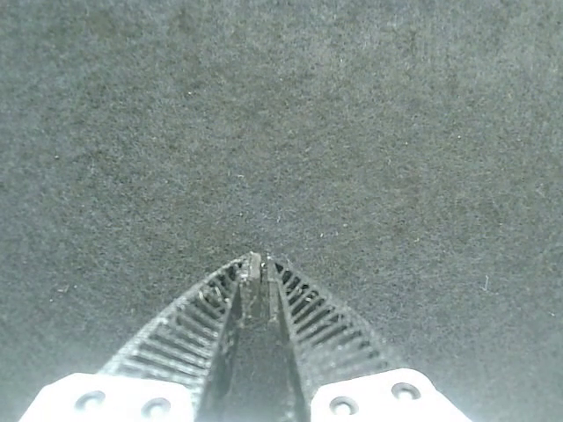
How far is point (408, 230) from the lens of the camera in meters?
0.145

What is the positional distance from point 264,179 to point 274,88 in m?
0.035

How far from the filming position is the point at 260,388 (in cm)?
14.1

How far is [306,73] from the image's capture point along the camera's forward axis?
150 mm

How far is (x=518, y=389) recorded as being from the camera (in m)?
0.142

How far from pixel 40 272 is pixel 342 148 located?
12.0 centimetres

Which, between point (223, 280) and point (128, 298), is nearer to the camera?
point (223, 280)

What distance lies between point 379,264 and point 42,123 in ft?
0.445

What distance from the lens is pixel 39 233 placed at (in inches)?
5.86

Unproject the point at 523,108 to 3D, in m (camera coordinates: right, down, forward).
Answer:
(0.090, -0.035, 0.146)

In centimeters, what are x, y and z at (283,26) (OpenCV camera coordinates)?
(0.2, -6.7, 15.1)

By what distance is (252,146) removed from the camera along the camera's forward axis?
148mm

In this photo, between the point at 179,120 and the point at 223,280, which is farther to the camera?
the point at 179,120

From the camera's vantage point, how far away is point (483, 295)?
0.474 feet

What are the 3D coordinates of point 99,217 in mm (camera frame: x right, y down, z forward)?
(-65, 5, 148)

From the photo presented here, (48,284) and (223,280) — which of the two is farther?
(48,284)

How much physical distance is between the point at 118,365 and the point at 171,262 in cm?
6.4

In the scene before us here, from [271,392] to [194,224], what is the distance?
0.065 metres

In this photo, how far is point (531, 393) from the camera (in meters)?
0.142

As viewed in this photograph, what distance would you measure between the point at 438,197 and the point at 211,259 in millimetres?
86

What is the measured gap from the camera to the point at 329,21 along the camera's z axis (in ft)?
0.495
